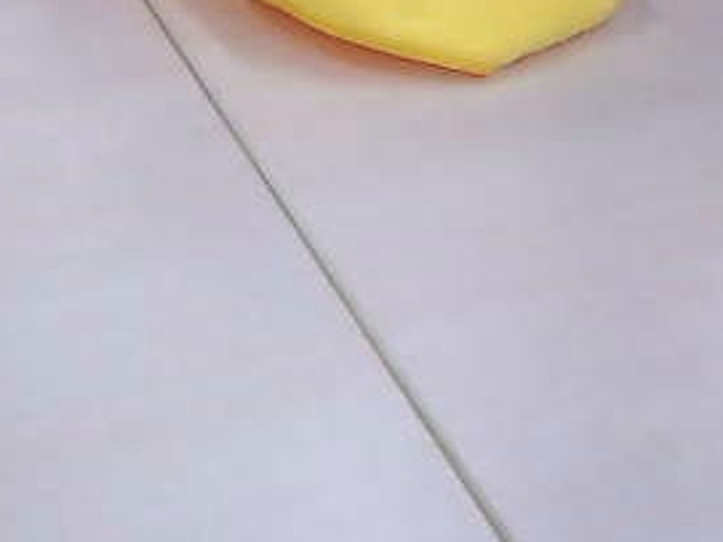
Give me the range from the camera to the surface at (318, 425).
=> about 30.2 cm
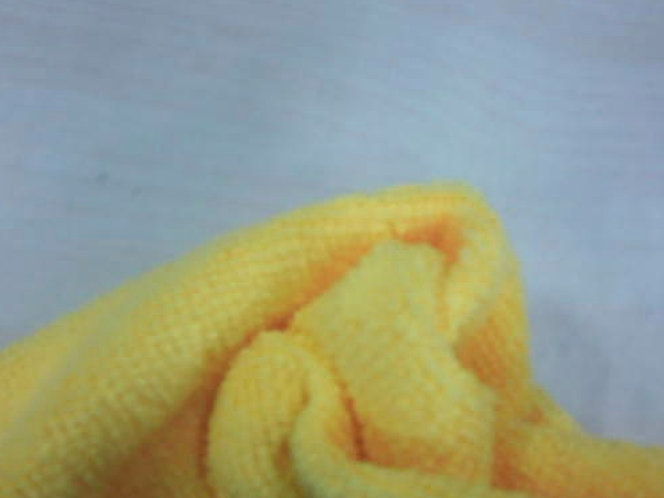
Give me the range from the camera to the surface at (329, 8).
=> about 14.0 cm
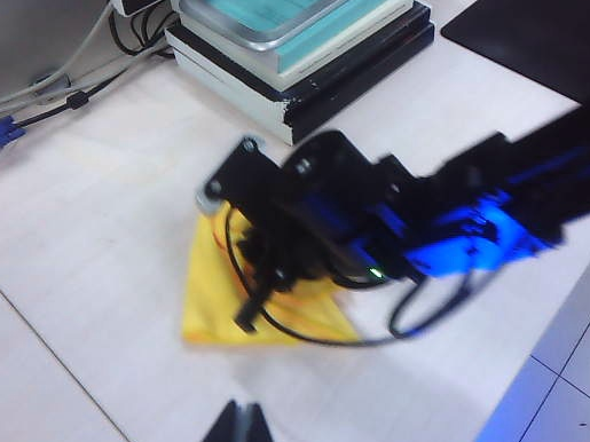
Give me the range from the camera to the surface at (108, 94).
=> about 64.5 cm
